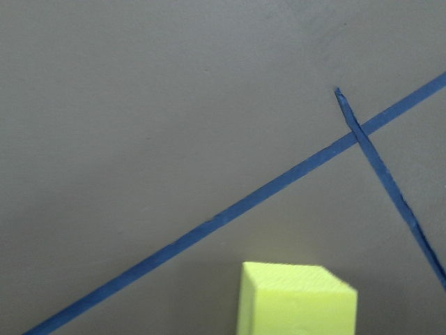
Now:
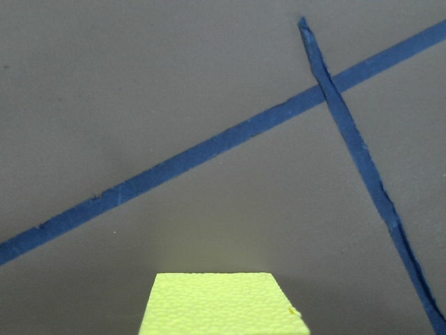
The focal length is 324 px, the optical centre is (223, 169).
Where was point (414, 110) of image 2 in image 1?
[420, 143]
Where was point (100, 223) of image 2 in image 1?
[213, 237]
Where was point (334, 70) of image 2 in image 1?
[362, 121]
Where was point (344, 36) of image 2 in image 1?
[366, 97]
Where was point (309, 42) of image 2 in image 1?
[343, 104]
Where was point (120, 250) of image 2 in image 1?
[228, 255]
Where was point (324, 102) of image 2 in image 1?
[357, 143]
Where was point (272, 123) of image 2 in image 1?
[323, 161]
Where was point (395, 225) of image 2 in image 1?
[414, 225]
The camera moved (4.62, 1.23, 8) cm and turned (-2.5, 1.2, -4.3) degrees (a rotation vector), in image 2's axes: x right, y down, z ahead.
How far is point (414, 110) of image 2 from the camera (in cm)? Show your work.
Same point in image 1: (420, 143)
Lens distortion: small
Corrected for the turn = (420, 143) rotated by (2.5, -1.2, 4.3) degrees = (413, 144)
Shift in y = 144 - 110 = 34 px
Pixels from centre = 144 - 169 = -25 px
Depth = (focal length * move down - pixels from centre * move ahead) / shift = (324 * 1.23 - (-25) * 8) / 34 = (398.52 - (-200)) / 34 = 598.52 / 34 = 17.6 cm
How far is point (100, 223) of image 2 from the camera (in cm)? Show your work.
Same point in image 1: (213, 237)
Lens distortion: small
Corrected for the turn = (213, 237) rotated by (2.5, -1.2, 4.3) degrees = (202, 221)
Shift in x = 202 - 100 = 102 px
Pixels from centre = 202 - 223 = -21 px
Depth = (focal length * move right - pixels from centre * move ahead) / shift = (324 * 4.62 - (-21) * 8) / 102 = (1496.88 - (-168)) / 102 = 1664.88 / 102 = 16.3 cm
